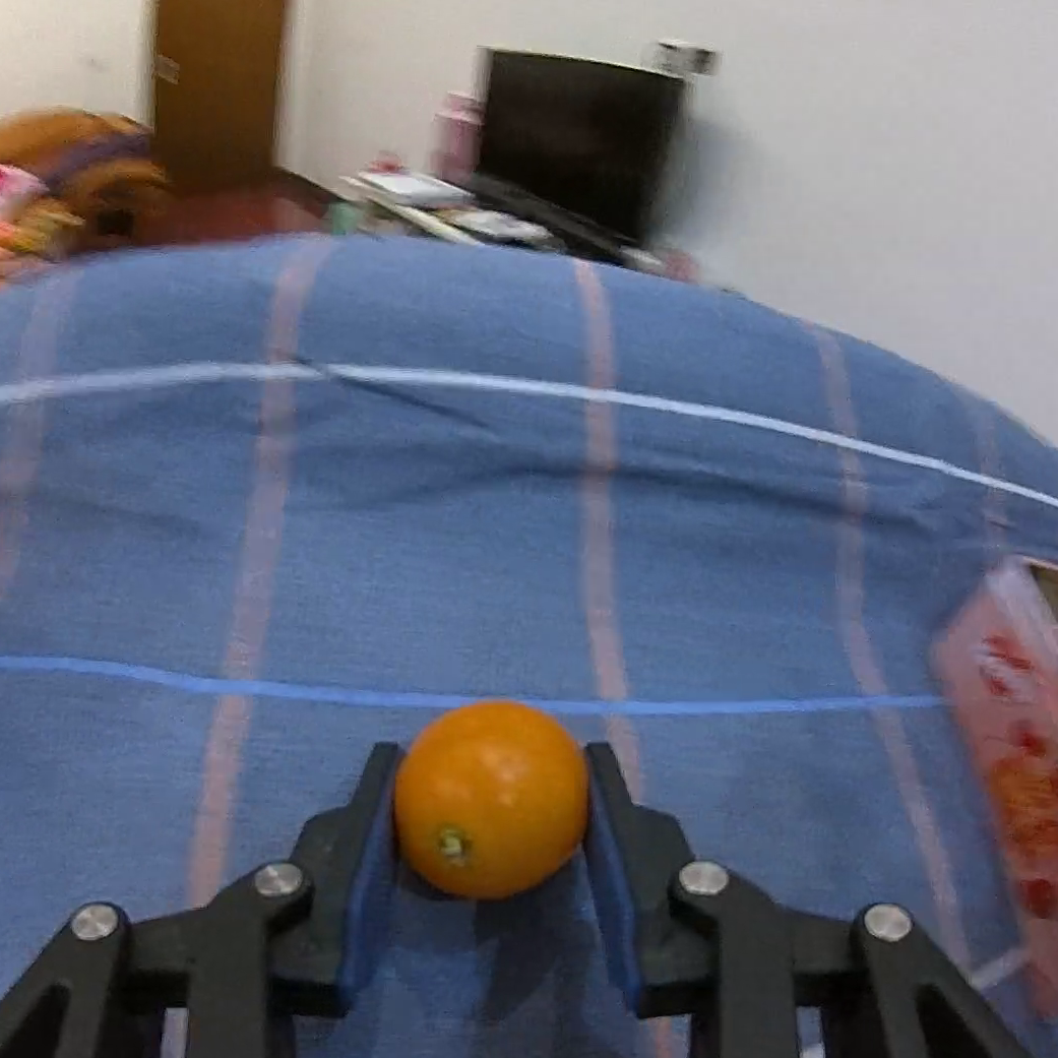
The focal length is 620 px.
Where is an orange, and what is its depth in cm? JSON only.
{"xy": [495, 780], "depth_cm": 9.7}
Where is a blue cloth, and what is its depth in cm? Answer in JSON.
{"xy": [698, 522], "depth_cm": 17.7}
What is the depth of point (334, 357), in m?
0.16
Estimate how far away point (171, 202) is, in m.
2.85
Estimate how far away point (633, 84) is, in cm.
101.0
